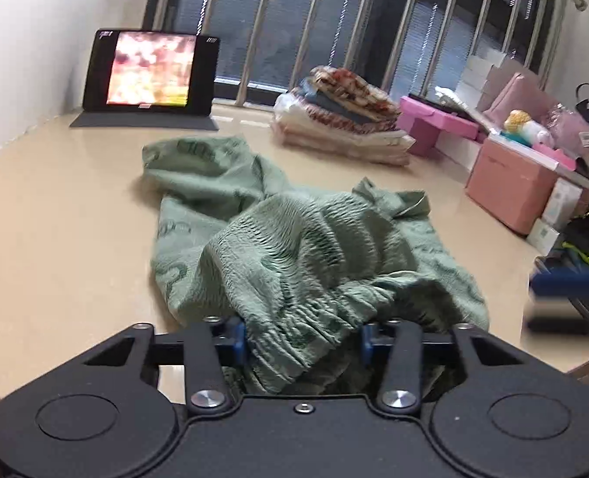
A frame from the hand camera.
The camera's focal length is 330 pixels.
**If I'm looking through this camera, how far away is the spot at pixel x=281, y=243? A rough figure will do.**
14 cm.

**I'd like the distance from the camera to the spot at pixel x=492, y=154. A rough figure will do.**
53 cm.

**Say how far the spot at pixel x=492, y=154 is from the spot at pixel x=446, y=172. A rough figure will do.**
19 cm.

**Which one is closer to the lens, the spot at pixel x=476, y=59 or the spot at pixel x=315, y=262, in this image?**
The spot at pixel x=315, y=262.

